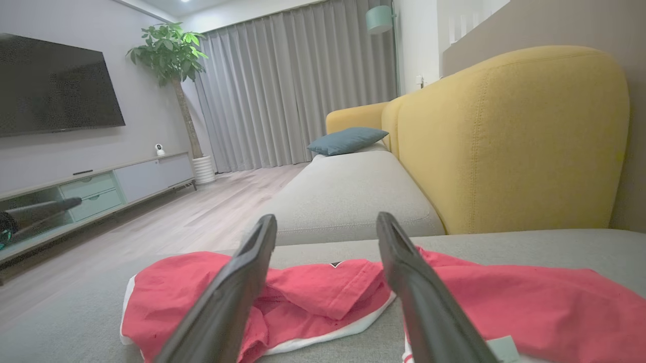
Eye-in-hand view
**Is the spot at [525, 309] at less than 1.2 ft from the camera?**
yes

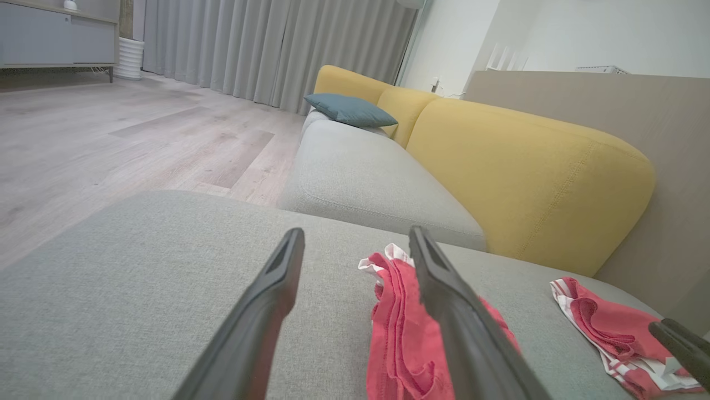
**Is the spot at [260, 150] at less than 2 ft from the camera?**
no

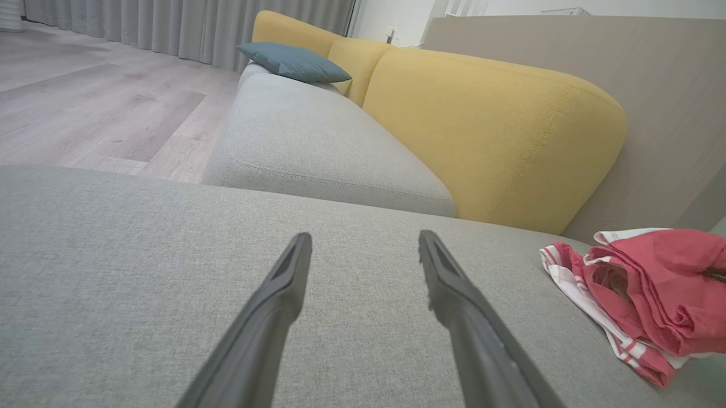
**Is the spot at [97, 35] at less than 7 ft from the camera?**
no

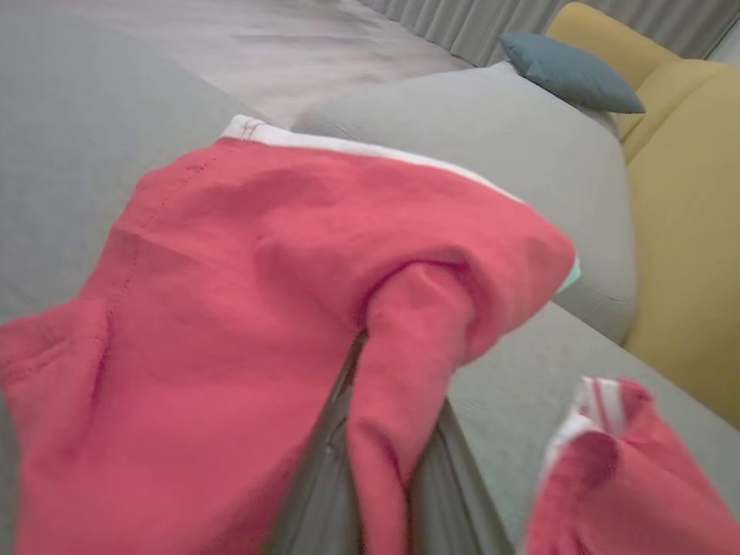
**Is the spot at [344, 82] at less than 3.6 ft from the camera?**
no

